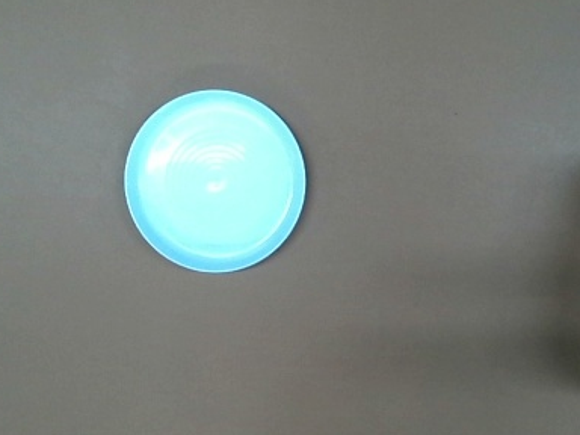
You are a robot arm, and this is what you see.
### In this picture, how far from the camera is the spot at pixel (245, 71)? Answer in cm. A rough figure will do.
62

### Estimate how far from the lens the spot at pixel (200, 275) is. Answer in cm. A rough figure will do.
62

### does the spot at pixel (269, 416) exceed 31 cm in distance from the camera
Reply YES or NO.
YES

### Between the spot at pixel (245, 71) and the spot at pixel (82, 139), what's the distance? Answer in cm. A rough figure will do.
19

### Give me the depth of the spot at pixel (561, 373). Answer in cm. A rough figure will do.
62

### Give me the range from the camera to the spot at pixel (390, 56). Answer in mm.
611

